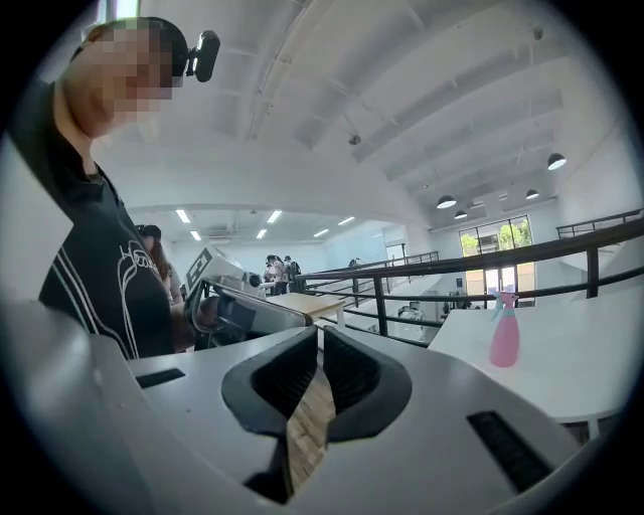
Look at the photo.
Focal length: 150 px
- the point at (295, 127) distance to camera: 2.38 metres
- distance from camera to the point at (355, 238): 6.94 metres
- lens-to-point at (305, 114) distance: 2.12 metres
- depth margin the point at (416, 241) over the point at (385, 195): 1.43 metres
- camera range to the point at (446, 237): 6.17 metres
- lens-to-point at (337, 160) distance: 3.45 metres
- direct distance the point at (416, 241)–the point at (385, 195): 2.80 metres
